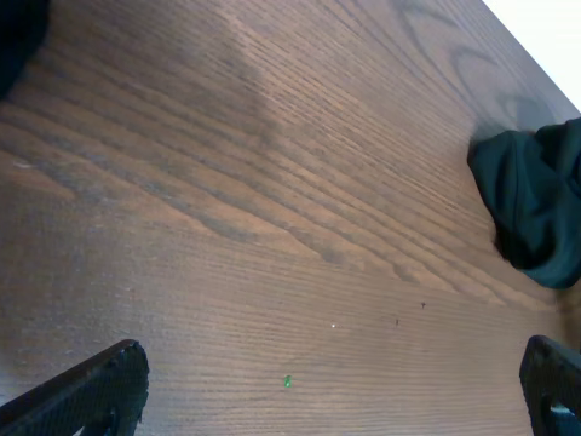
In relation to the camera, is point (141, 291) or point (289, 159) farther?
point (289, 159)

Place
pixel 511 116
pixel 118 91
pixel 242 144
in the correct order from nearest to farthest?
pixel 118 91
pixel 242 144
pixel 511 116

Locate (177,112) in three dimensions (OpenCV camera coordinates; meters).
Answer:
(-0.066, -0.062, 0.237)

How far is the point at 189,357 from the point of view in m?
0.233

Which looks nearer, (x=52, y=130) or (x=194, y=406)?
(x=52, y=130)

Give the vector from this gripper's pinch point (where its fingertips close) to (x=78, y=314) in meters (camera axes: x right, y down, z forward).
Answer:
(-0.112, 0.014, 0.108)

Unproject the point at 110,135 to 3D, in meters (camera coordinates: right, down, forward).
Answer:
(-0.094, -0.044, 0.216)

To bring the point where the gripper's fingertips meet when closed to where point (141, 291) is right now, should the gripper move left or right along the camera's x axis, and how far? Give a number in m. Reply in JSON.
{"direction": "left", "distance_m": 0.088}

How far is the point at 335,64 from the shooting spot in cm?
31.0

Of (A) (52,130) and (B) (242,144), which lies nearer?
(A) (52,130)

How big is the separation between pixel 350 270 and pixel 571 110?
1.811 feet

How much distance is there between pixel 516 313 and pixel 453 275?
14.4 cm

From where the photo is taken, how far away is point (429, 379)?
355 mm

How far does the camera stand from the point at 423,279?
1.172ft

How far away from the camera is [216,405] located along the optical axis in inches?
9.44

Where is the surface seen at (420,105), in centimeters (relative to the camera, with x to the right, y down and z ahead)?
(12.6, -10.8, 37.1)

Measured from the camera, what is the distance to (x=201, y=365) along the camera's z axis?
0.237 meters

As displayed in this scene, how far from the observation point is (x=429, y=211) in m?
0.368

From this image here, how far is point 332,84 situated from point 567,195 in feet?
1.073

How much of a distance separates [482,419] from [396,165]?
0.292 m

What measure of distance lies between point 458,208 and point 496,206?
0.068 m

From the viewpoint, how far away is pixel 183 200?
23.6 cm

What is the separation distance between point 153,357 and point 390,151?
0.243 metres

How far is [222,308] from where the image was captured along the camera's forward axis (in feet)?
0.806

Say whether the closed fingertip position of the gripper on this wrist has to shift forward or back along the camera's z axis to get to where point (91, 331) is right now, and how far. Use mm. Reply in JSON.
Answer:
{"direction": "forward", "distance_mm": 111}

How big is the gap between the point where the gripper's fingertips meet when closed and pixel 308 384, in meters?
0.202

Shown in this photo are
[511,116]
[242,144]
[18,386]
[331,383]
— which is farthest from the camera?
[511,116]
